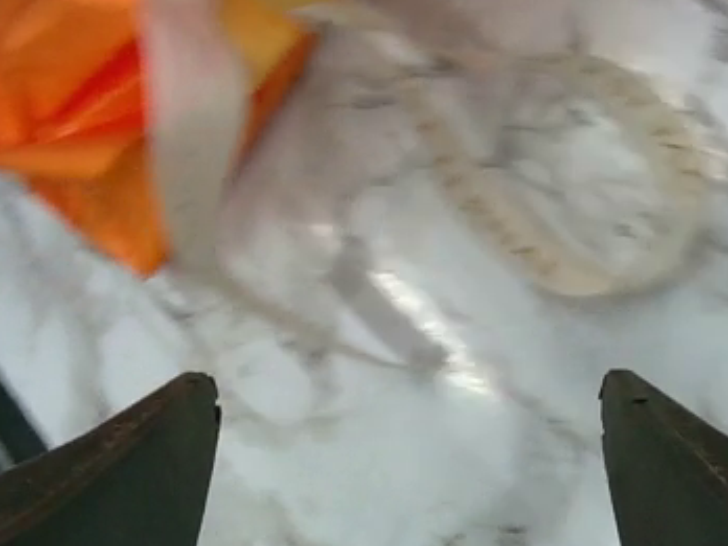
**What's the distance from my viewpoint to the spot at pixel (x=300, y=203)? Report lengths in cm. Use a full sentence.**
The depth of the spot at pixel (x=300, y=203) is 28.5 centimetres.

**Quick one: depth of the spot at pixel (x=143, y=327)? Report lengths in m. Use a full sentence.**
The distance from the camera to the spot at pixel (x=143, y=327) is 0.312 metres.

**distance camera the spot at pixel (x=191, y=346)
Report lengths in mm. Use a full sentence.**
The spot at pixel (x=191, y=346) appears at a camera distance of 302 millimetres.

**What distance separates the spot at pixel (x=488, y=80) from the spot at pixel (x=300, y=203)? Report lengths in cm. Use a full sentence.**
The segment joining the spot at pixel (x=488, y=80) and the spot at pixel (x=300, y=203) has a length of 7.6 centimetres.

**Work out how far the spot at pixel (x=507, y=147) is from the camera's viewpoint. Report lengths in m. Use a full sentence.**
Along the camera's viewing axis, the spot at pixel (x=507, y=147) is 0.254 metres out.

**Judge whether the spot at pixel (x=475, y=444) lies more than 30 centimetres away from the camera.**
nope

